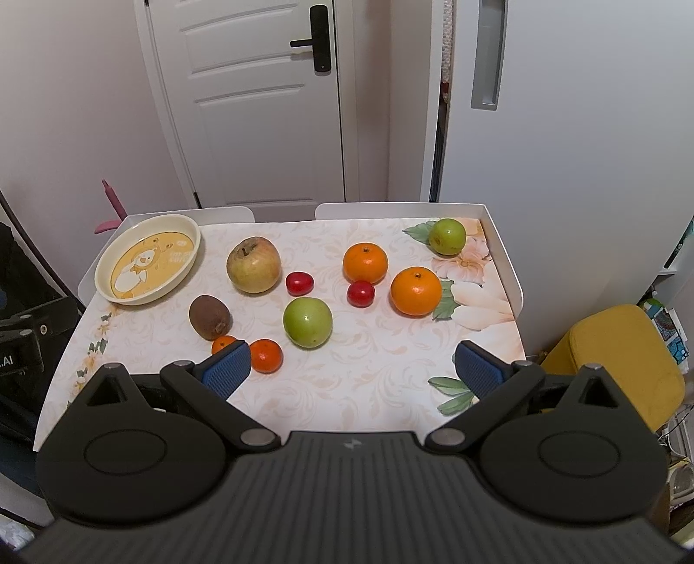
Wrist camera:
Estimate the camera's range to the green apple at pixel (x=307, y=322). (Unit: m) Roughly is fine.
0.34 metres
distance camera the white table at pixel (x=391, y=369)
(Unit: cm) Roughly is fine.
34 centimetres
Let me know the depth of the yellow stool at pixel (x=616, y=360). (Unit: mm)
622 millimetres
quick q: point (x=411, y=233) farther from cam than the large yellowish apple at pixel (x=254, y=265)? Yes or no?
yes
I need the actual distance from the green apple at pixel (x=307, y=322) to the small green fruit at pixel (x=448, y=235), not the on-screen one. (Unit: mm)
229 millimetres
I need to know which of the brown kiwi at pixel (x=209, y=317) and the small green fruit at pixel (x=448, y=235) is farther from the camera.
the small green fruit
